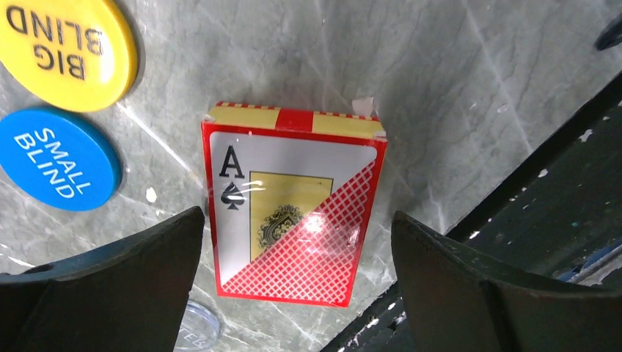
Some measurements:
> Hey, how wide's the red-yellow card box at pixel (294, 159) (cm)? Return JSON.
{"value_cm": 6.4}
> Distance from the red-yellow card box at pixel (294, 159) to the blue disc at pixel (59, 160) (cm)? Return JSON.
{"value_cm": 10.5}
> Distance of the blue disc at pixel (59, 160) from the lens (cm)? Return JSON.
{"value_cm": 13.6}
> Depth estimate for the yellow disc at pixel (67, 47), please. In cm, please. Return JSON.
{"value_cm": 11.2}
